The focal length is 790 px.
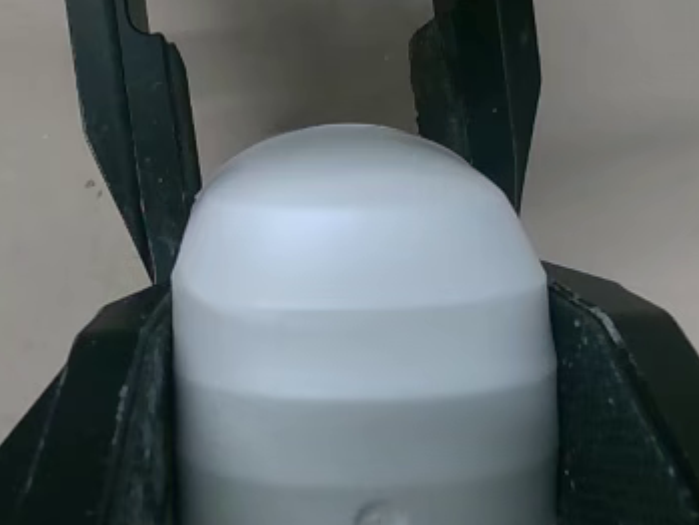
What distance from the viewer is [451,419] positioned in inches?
2.88

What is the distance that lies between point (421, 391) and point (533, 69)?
0.07 m

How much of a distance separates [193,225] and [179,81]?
30mm

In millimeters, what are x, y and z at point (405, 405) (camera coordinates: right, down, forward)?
(5, 13, 72)

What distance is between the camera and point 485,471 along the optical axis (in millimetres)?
75

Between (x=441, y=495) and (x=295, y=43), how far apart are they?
0.391ft

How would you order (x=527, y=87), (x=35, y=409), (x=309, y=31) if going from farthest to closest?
(x=309, y=31), (x=527, y=87), (x=35, y=409)

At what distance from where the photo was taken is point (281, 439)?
2.85 inches

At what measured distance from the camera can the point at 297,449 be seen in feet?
0.24

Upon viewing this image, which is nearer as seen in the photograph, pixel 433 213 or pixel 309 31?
pixel 433 213

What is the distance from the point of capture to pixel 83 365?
0.231ft

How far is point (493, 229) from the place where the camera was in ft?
0.27

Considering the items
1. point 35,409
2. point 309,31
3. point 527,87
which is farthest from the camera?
point 309,31

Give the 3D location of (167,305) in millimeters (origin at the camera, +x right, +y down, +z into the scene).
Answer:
(-20, 5, 87)

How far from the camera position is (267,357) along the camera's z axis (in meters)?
0.07

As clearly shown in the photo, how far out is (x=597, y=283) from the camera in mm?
86

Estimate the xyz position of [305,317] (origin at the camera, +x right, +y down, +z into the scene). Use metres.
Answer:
(-0.004, 0.005, 0.074)

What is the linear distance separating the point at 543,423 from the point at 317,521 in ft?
0.08

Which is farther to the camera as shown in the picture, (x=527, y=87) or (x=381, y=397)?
(x=527, y=87)

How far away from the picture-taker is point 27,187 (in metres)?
0.17

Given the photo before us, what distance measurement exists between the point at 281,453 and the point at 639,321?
35 millimetres
